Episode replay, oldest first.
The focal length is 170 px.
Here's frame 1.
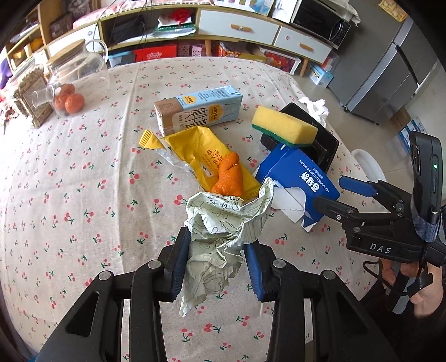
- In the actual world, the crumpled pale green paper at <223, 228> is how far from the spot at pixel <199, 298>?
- Roughly 4.7cm in a straight line.
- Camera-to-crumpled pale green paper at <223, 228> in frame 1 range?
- 9.4cm from the camera.
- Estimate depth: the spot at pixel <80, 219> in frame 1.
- The depth is 15.5cm.
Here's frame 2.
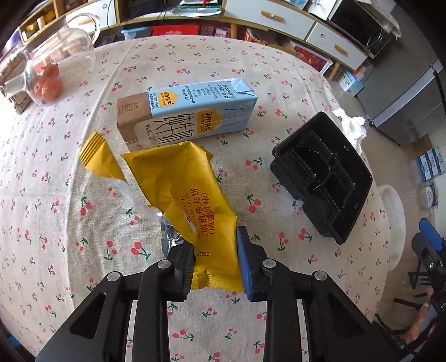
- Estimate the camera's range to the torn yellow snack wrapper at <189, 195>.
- 11.6cm, roughly.
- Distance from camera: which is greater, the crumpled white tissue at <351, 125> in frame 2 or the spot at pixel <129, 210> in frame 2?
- That's the crumpled white tissue at <351, 125> in frame 2.
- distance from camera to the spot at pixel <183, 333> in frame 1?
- Approximately 12.9cm.
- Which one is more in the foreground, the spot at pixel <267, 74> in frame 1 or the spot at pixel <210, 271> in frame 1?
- That would be the spot at pixel <210, 271> in frame 1.
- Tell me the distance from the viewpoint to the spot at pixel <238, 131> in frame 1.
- About 24.7cm.
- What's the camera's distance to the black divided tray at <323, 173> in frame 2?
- Approximately 16.1cm.
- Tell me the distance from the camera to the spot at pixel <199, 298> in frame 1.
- Looks like 8.7cm.
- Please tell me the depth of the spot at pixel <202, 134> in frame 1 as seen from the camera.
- The spot at pixel <202, 134> in frame 1 sits about 20.5cm away.
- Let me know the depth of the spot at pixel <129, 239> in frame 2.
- About 12.5cm from the camera.
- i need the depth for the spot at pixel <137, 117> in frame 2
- Its depth is about 10.6cm.
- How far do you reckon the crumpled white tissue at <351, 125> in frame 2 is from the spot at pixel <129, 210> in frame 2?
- About 32.4cm, straight-line.
